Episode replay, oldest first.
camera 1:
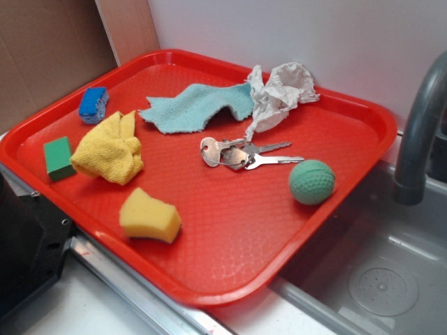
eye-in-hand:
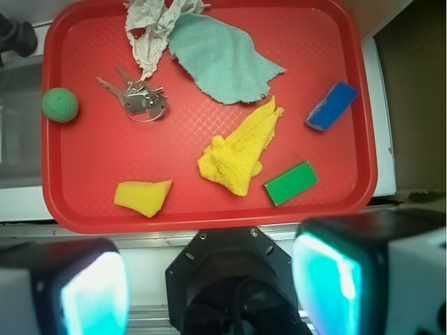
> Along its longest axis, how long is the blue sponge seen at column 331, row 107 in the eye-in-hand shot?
70 mm
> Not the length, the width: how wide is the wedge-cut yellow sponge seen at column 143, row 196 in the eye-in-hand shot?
40 mm
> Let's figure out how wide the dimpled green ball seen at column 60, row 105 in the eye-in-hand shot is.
40 mm
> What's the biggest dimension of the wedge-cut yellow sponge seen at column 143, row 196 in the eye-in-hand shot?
63 mm
